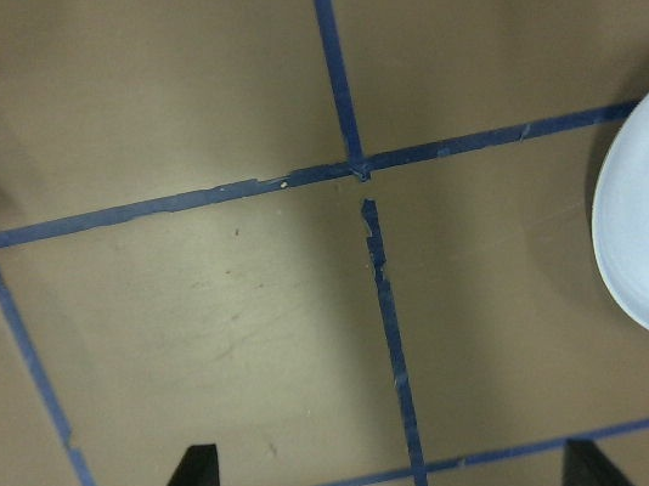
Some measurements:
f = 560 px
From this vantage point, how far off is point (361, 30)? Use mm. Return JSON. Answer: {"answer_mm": 326}
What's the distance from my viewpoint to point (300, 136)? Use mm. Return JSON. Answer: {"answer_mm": 343}
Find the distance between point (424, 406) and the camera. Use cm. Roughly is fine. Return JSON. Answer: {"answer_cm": 40}
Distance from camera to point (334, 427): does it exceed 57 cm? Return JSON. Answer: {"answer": false}
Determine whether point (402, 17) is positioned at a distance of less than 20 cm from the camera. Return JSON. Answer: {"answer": false}
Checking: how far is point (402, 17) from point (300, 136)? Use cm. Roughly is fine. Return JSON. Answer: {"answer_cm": 9}
